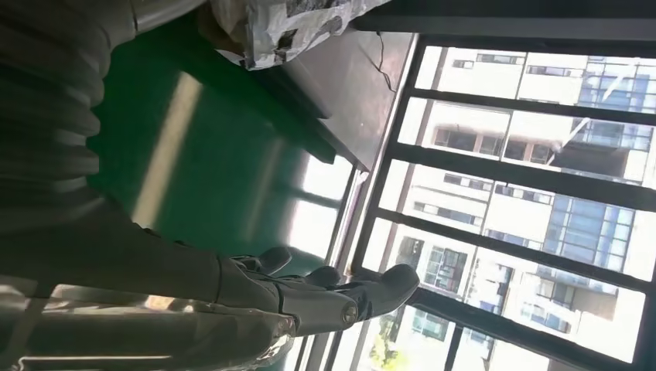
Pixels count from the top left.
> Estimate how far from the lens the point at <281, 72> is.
The camera is 387 mm from the point at <281, 72>.
